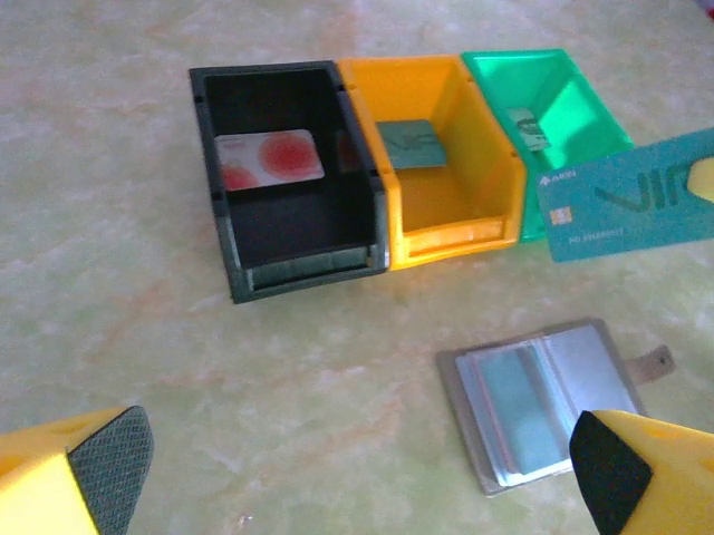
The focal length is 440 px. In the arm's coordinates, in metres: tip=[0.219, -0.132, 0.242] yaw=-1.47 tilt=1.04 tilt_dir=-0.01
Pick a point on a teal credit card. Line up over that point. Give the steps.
Teal credit card: pixel (630, 212)
Spot straight below the gripper: (299, 478)
Error right in the picture ≈ 0.155 m
Error up in the picture ≈ 0.122 m
Picture right, in the arm's axes = (cos(yaw), sin(yaw)) = (cos(-1.47), sin(-1.47)) = (0.101, -0.995)
Picture up, in the arm's axes = (-sin(yaw), cos(yaw)) = (0.995, 0.101)
Move = error right × picture right + error up × picture up = 0.155 × (0.101, -0.995) + 0.122 × (0.995, 0.101) = (0.137, -0.142) m
New position = tip + move = (0.219, -0.132) + (0.137, -0.142) = (0.356, -0.274) m
Length of the move = √(0.137² + (-0.142)²) = 0.197 m
Lined up to begin with (within 0.02 m)? 0.197 ≥ 0.02, so no
